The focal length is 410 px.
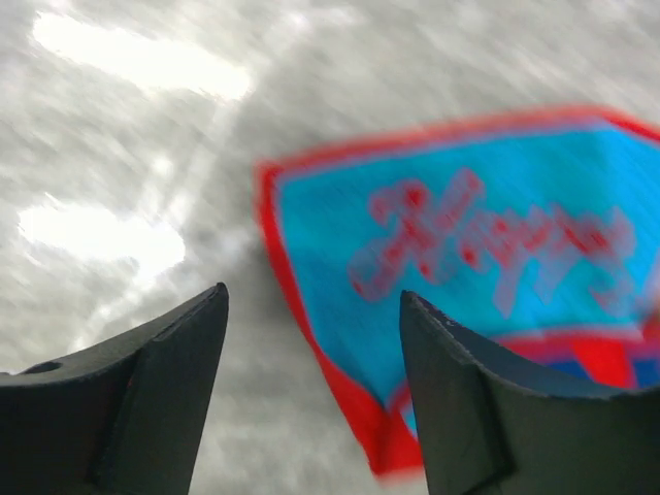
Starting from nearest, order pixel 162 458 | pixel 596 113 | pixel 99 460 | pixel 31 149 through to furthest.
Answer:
pixel 99 460 < pixel 162 458 < pixel 31 149 < pixel 596 113

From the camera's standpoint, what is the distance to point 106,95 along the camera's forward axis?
152 millimetres

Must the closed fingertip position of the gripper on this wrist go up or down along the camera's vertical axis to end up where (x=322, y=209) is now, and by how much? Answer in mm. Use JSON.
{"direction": "up", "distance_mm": 35}

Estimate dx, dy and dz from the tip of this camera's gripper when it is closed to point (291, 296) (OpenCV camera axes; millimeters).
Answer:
(-11, 4, 38)

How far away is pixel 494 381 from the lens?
68 mm

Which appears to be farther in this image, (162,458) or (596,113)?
(596,113)

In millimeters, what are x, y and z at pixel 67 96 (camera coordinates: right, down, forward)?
(-98, -58, 149)

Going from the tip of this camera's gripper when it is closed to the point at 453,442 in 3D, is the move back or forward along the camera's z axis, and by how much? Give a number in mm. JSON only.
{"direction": "back", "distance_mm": 64}

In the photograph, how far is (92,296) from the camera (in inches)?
6.77

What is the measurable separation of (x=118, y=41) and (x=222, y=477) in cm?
20.8

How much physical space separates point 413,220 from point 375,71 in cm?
6.6

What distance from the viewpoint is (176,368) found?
0.331 feet

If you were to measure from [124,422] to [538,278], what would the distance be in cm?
19.7

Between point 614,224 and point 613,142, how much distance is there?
0.042 m

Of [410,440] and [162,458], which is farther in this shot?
[410,440]

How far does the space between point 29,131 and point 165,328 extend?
10.8 centimetres

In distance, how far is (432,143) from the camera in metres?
0.179

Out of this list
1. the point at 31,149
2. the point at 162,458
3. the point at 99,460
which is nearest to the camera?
the point at 99,460

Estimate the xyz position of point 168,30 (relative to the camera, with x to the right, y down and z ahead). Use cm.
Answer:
(-6.0, -8.2, 14.9)

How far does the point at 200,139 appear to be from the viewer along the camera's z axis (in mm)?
162

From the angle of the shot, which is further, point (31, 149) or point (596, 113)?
point (596, 113)

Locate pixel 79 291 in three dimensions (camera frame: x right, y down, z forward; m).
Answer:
(-0.106, 0.018, 0.170)

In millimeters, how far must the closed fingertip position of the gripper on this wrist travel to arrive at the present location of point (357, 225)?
48

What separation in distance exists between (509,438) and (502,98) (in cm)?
16.2

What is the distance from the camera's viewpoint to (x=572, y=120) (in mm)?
188

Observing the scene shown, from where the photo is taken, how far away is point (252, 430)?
0.205m

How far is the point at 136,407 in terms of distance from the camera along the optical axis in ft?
0.265
